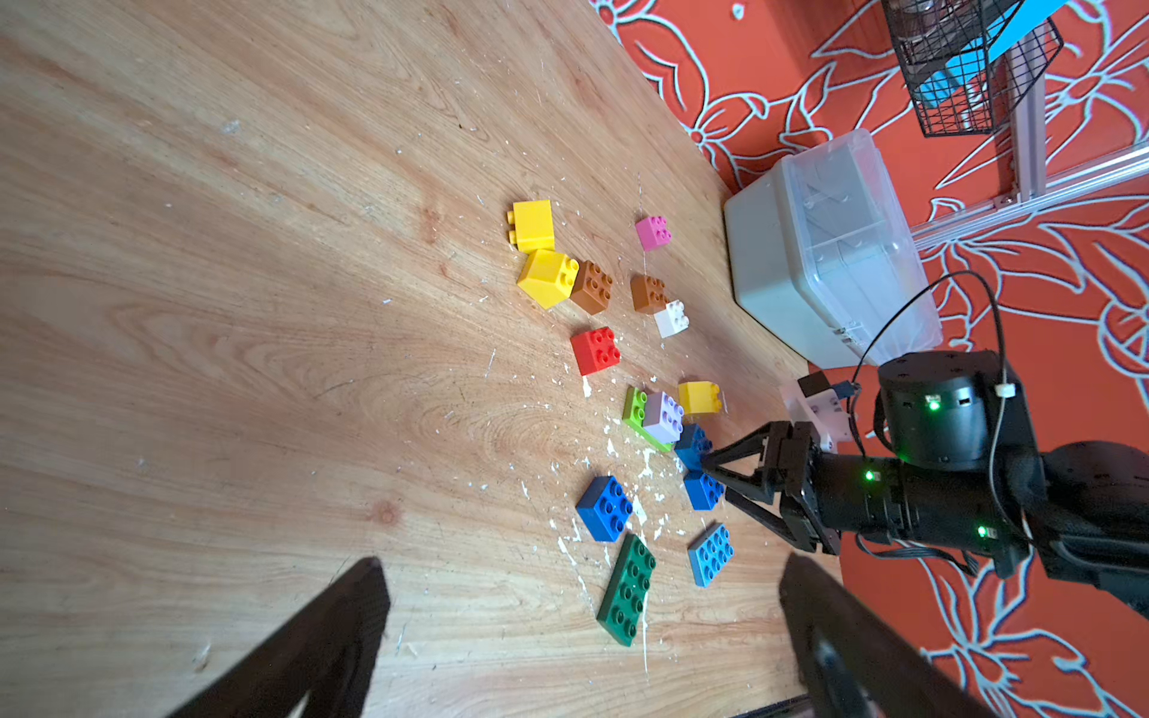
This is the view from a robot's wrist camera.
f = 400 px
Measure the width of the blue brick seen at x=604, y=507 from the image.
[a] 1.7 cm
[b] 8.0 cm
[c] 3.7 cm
c

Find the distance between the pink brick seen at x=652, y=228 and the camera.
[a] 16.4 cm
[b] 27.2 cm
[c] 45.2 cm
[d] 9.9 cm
c

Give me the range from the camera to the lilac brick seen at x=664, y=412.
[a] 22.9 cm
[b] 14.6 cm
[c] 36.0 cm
c

